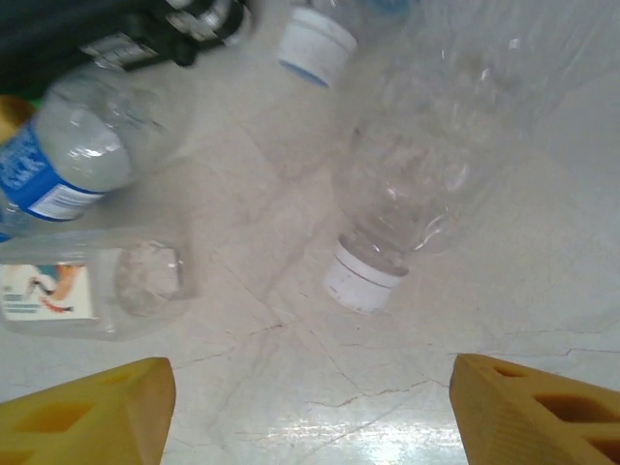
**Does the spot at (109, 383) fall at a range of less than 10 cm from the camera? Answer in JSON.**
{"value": true}

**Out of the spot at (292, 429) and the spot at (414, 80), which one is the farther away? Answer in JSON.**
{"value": "spot at (292, 429)"}

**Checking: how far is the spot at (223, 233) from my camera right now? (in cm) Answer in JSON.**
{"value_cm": 22.3}

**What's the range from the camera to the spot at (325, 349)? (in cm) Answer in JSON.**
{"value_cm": 20.4}

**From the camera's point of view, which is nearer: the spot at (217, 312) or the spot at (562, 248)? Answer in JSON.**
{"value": "spot at (562, 248)"}

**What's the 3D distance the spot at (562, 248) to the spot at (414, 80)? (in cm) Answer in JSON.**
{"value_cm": 9.9}

